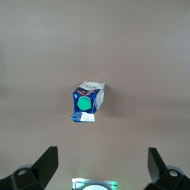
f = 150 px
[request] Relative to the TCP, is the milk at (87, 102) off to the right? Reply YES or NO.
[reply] NO
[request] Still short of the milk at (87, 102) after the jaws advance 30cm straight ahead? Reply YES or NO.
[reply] NO
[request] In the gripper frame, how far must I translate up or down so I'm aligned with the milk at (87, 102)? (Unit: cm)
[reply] Around 1.9cm up, I think.
